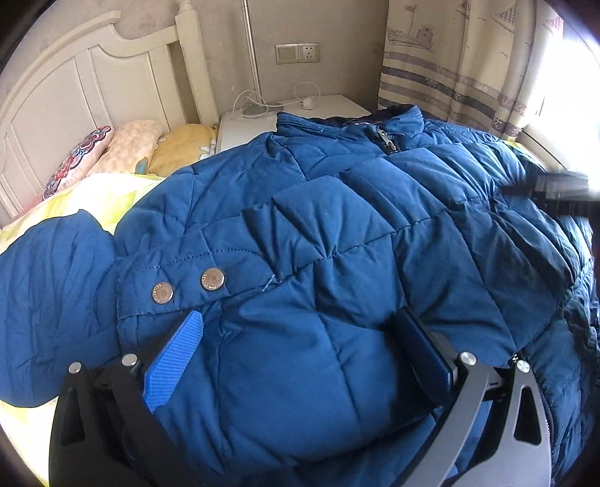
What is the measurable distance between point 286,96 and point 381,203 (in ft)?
2.890

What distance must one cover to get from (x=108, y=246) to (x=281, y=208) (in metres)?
0.136

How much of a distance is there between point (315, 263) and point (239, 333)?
0.171ft

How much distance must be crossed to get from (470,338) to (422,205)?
0.086 metres

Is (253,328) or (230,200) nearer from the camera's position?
(253,328)

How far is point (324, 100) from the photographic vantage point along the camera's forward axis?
0.772 metres

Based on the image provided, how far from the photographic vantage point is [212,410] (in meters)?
0.077

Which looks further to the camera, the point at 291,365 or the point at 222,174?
the point at 222,174

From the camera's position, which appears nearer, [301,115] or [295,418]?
[295,418]

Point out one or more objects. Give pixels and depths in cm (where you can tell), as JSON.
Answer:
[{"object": "white bedside table", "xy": [300, 112]}, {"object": "yellow-green sheet", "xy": [94, 195]}, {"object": "large blue quilted puffer jacket", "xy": [338, 240], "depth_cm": 12.4}, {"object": "white headboard", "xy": [75, 82]}, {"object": "curtain", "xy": [469, 67]}]

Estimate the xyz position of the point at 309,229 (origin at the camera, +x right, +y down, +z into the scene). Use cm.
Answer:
(0.6, -1.0, 12.8)

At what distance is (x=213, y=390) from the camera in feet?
0.275

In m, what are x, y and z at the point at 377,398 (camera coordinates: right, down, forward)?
(0.034, 0.065, 0.081)

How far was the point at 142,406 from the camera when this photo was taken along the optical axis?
42 mm

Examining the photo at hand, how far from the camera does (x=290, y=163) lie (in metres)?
0.190

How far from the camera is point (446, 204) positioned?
5.16 inches

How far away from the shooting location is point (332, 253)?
0.120 metres

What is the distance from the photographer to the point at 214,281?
11.8cm
